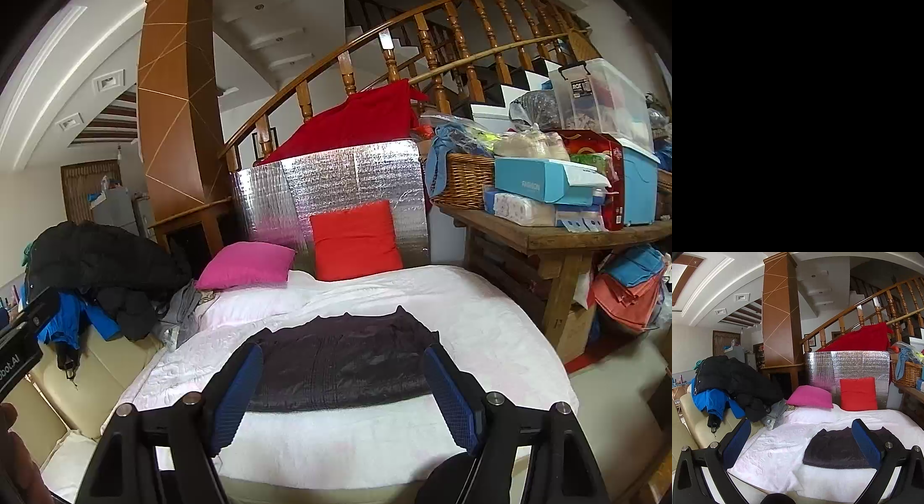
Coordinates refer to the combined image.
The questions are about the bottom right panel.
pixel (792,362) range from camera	128.7 cm.
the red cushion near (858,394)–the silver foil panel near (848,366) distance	34.0 cm.
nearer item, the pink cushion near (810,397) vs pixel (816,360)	The pink cushion near (810,397).
